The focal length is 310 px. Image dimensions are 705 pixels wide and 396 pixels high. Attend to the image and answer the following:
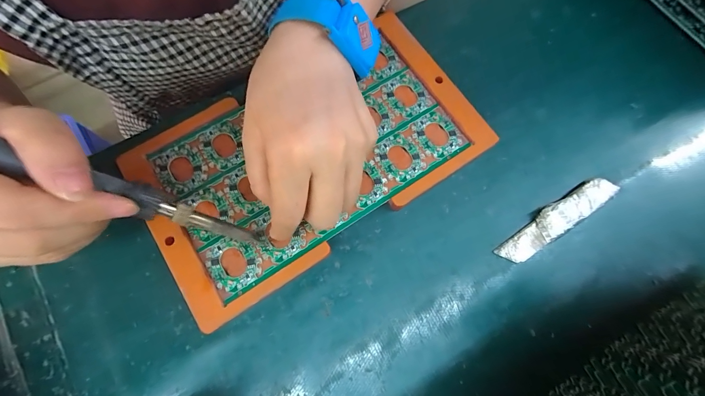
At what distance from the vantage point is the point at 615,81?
0.877 feet

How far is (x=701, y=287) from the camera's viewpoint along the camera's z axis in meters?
0.20

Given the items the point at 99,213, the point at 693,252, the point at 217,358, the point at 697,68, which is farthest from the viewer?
the point at 697,68

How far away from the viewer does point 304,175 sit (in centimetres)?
15.6

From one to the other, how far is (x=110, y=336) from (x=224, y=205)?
11.0cm

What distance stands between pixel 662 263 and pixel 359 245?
0.716 ft

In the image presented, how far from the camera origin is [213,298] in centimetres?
19.8

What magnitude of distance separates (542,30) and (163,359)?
0.39 metres

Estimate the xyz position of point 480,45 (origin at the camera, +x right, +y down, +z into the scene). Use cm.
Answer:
(11.0, -13.0, 26.4)

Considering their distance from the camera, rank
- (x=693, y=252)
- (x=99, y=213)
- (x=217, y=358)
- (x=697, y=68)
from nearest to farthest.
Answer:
(x=99, y=213), (x=217, y=358), (x=693, y=252), (x=697, y=68)

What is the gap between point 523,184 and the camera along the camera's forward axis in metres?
0.24

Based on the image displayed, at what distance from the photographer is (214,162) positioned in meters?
0.22

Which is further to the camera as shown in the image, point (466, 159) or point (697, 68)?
point (697, 68)

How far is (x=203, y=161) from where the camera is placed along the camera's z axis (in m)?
0.22

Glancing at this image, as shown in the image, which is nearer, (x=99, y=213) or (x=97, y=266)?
(x=99, y=213)

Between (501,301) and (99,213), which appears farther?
(501,301)

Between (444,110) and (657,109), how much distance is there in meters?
0.18

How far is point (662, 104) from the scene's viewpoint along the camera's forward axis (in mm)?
256

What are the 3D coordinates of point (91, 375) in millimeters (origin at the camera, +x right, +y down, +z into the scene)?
(-165, 112, 195)

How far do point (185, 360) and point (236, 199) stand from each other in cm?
10.9

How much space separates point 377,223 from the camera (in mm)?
227

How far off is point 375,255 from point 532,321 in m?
0.12

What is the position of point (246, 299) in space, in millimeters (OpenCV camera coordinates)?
(-68, 65, 199)
